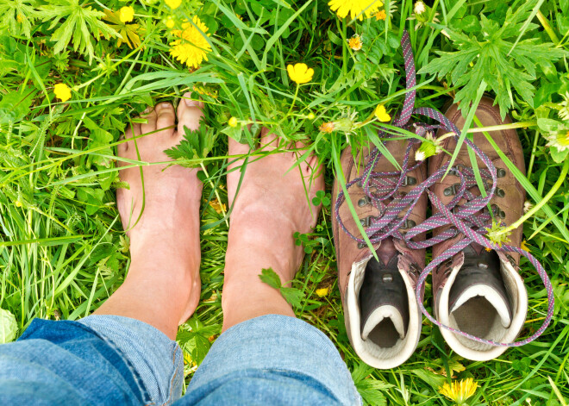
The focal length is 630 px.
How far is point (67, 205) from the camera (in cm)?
66.7
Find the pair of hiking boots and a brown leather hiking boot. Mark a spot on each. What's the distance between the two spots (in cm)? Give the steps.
Pair of hiking boots: pixel (401, 263), depth ~ 63.7 cm
Brown leather hiking boot: pixel (475, 268), depth ~ 62.3 cm
Gap in the image plane ~ 7.1 cm
Depth gap = 63.7 - 62.3 = 1.4 cm
Distance = sqrt(gap in the image plane**2 + depth gap**2) = sqrt(7.1**2 + 1.4**2) = 7.2 cm
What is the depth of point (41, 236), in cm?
67.8
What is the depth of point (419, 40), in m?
0.581
